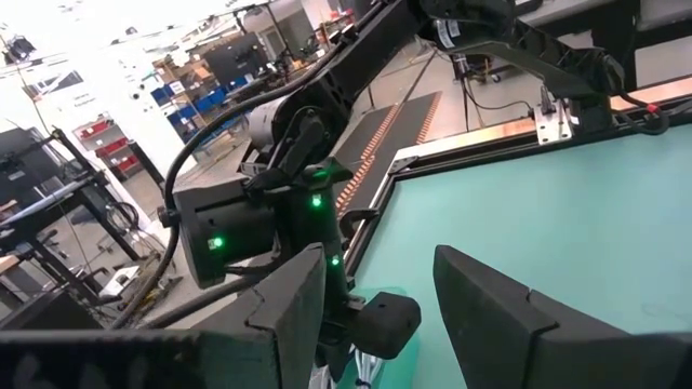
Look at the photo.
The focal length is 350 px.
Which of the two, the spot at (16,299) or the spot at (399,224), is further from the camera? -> the spot at (16,299)
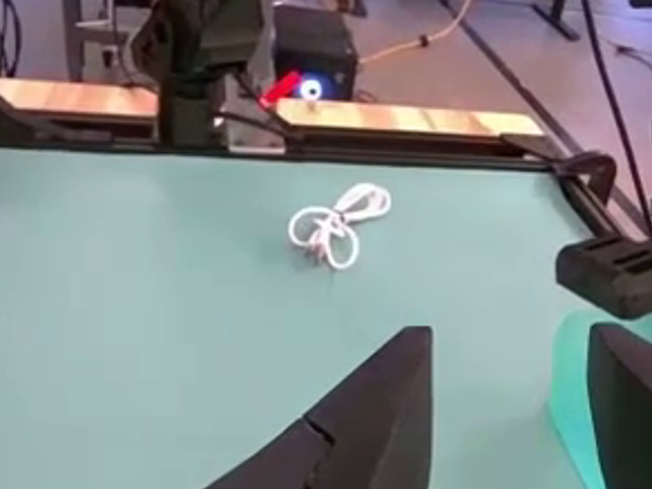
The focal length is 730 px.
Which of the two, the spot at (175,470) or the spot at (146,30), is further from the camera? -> the spot at (146,30)
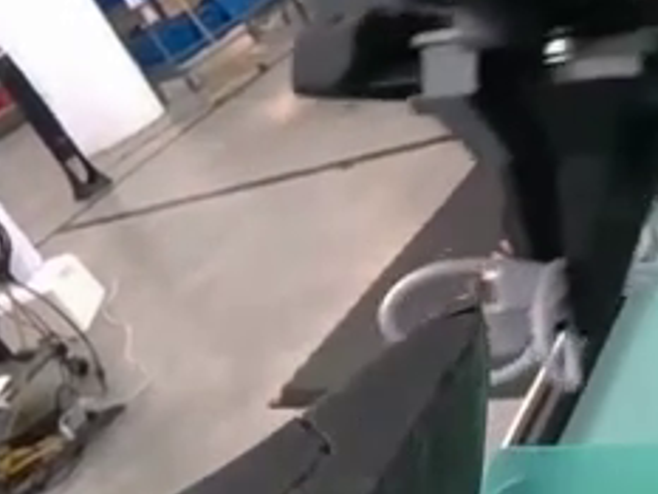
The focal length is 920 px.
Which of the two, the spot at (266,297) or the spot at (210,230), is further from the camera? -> the spot at (210,230)
